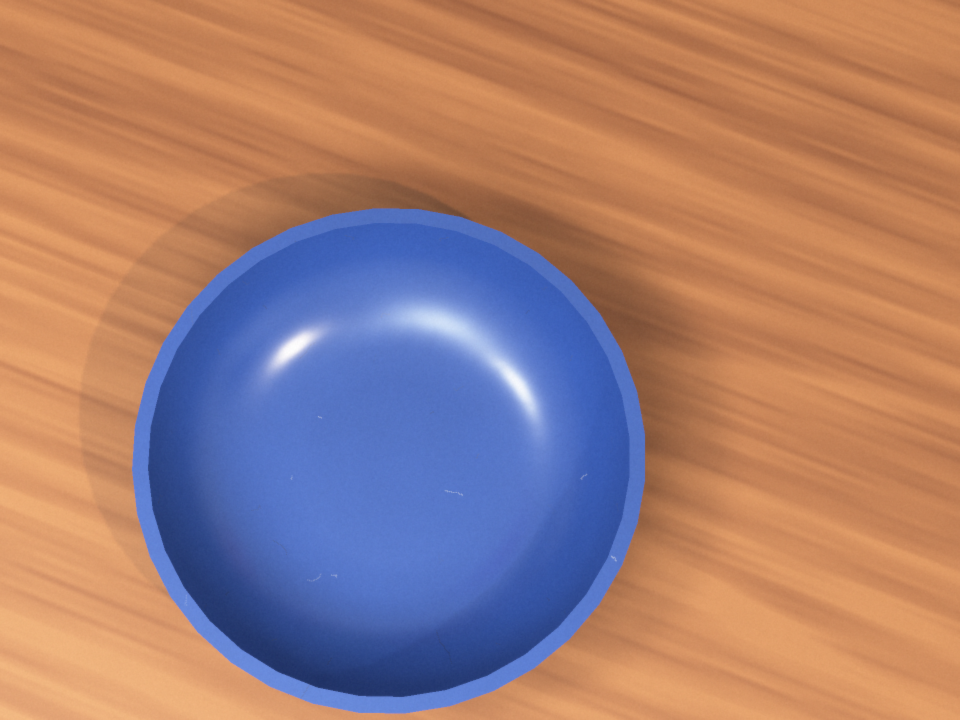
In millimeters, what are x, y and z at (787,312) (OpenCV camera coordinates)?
(64, -10, 361)

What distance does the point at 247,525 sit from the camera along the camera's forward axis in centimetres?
34.4

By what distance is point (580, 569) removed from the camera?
1.089ft

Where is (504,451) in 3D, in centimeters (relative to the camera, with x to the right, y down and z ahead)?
(0.5, 1.8, 35.0)

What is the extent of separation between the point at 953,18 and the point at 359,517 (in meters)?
0.167

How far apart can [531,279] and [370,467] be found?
50 mm

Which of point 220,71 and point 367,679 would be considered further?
point 220,71

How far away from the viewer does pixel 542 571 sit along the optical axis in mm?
339

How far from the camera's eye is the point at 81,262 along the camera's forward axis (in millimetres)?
363

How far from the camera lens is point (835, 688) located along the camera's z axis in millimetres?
343

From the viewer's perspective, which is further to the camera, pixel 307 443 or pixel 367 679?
pixel 307 443

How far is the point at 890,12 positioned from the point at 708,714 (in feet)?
0.508

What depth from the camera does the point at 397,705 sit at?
319 millimetres

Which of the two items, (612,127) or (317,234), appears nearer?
(317,234)

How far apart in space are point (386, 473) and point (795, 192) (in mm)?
105

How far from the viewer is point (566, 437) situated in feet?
1.135

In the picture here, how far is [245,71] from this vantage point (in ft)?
1.224

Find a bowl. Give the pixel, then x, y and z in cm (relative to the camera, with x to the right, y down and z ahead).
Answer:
[389, 460], at (-1.8, 2.0, 34.9)
